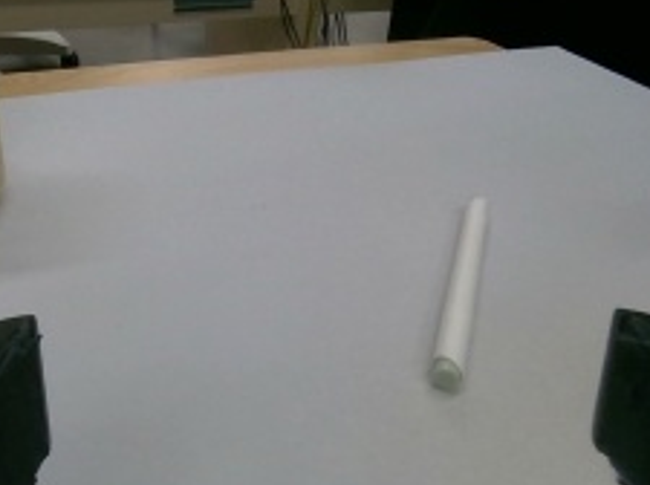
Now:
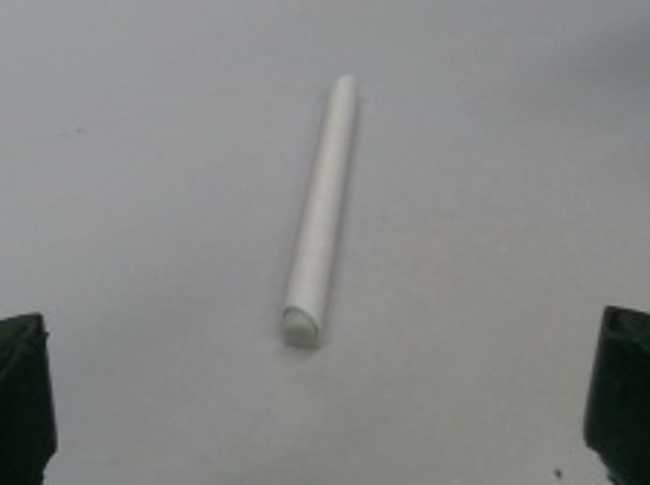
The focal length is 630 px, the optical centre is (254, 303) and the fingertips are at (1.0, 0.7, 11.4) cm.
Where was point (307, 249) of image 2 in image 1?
[452, 317]
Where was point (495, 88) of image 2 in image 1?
[603, 223]
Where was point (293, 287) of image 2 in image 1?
[441, 343]
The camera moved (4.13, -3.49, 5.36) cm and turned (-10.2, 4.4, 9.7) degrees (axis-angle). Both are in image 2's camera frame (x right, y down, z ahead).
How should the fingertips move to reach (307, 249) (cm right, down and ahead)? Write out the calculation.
Same point in image 1: (452, 317)
Lens distortion: small
Corrected for the turn = (452, 317) rotated by (10.2, -4.4, -9.7) degrees = (393, 176)
Shift in x = 393 − 307 = 86 px
Pixels from centre = 393 − 254 = 139 px
Depth = (focal length × move right − pixels from centre × move ahead) / shift = (630 × 4.13 − 139 × 5.36) / 86 = (2601.9 − 745.04) / 86 = 1856.86 / 86 = 21.6 cm
Right of the camera = (x − centre x) × depth / focal length = (307 − 254) × 21.6 / 630 = 1.8 cm
Down from the camera = (y − centre y) × depth / focal length = (249 − 303) × 21.6 / 630 = -1.9 cm
Offset = (right, down, depth) − fingertips = (1.8, -1.9, 21.6) − (1.0, 0.7, 11.4) = (0.8, -2.6, 10.2) cm
If I closed now, would that point be between the fingertips? no
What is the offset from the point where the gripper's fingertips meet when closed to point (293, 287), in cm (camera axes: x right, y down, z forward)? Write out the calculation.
Same point in image 1: (441, 343)
Lens distortion: small
Corrected for the turn = (441, 343) rotated by (10.2, -4.4, -9.7) degrees = (385, 203)
Shift in x = 385 − 293 = 92 px
Pixels from centre = 385 − 254 = 131 px
Depth = (focal length × move right − pixels from centre × move ahead) / shift = (630 × 4.13 − 131 × 5.36) / 92 = (2601.9 − 702.16) / 92 = 1899.74 / 92 = 20.6 cm
Right of the camera = (x − centre x) × depth / focal length = (293 − 254) × 20.6 / 630 = 1.3 cm
Down from the camera = (y − centre y) × depth / focal length = (287 − 303) × 20.6 / 630 = -0.5 cm
Offset = (right, down, depth) − fingertips = (1.3, -0.5, 20.6) − (1.0, 0.7, 11.4) = (0.3, -1.2, 9.2) cm
If I closed now, would that point be between the fingertips? no
